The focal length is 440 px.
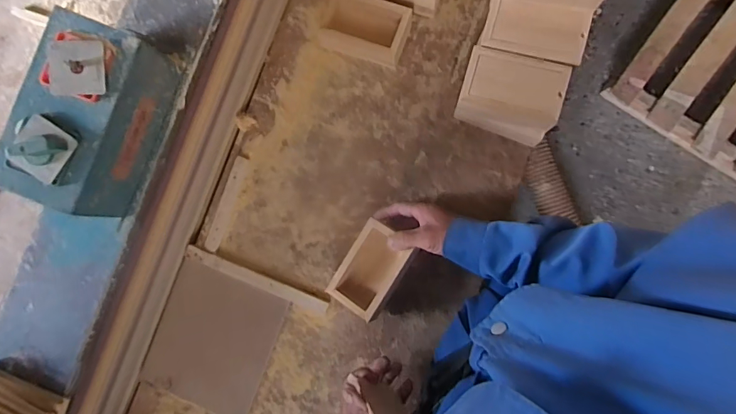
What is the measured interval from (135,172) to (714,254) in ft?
1.92

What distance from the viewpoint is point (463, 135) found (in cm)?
66.9

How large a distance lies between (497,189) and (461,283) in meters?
0.15

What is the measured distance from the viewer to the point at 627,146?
142.4cm

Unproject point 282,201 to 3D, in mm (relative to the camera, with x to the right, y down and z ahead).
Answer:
(-135, -10, 689)

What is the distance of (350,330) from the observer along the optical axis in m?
0.67

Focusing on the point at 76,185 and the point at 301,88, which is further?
the point at 301,88

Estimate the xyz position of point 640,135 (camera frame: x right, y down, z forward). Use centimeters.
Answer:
(87.1, -22.8, 141.0)

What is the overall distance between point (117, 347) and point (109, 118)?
0.34 meters

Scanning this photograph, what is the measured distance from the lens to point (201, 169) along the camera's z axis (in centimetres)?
65.4

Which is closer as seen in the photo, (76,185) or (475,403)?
(475,403)

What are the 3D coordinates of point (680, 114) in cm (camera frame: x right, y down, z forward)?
(91.9, -27.3, 130.0)

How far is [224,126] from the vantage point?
26.22 inches

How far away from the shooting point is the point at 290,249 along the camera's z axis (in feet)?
2.24

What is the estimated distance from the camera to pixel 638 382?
0.26 meters

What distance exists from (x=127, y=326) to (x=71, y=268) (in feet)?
0.42

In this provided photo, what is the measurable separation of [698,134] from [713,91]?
0.412 feet

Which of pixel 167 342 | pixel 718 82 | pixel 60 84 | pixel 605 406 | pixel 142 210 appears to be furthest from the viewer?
pixel 718 82

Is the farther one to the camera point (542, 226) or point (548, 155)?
point (548, 155)

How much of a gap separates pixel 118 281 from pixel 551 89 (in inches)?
23.88

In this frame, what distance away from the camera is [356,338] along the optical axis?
0.66 m

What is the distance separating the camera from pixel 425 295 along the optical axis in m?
0.66

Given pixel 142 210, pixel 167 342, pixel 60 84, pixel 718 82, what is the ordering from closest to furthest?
1. pixel 60 84
2. pixel 142 210
3. pixel 167 342
4. pixel 718 82
